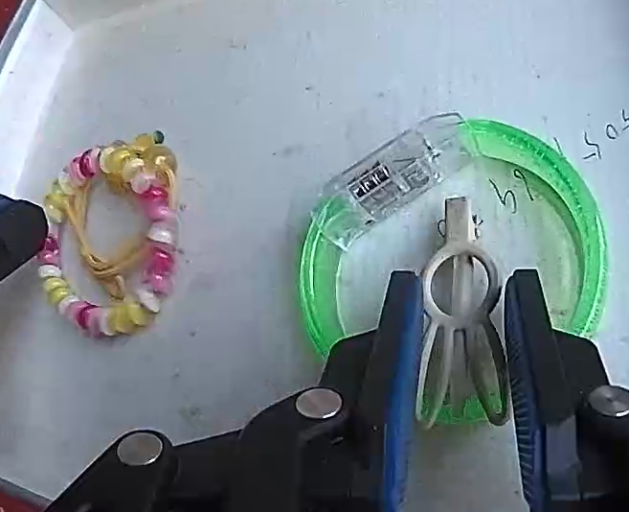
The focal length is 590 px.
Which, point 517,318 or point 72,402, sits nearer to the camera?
point 517,318

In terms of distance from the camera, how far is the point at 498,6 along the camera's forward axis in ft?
0.554

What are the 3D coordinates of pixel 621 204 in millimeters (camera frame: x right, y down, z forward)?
(76, -11, 133)

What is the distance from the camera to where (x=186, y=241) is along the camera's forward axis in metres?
0.191

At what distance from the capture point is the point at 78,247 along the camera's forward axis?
0.211 m

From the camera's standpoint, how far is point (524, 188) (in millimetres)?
142

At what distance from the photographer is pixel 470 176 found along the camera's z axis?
14.9 centimetres

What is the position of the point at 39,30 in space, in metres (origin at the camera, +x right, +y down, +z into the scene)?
(-0.145, -0.103, 0.261)

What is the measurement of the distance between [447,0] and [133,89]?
134 millimetres

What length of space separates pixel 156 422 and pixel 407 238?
96 mm

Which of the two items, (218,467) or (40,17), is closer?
(218,467)

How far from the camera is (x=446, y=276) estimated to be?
0.139m

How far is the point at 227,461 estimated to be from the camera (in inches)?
3.06

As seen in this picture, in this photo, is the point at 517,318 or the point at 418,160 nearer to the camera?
the point at 517,318

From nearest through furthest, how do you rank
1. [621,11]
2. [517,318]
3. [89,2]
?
[517,318] → [621,11] → [89,2]

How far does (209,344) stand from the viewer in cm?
17.4

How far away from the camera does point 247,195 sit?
0.186 meters

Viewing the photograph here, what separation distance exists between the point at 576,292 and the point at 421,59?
0.293 ft

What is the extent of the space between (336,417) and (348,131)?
0.373 feet

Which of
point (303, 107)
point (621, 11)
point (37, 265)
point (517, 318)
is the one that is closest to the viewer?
point (517, 318)

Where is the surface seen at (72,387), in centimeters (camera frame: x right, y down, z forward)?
(-8.8, 4.9, 19.5)

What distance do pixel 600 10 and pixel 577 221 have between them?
0.243 feet

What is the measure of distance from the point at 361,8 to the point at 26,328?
0.179 m
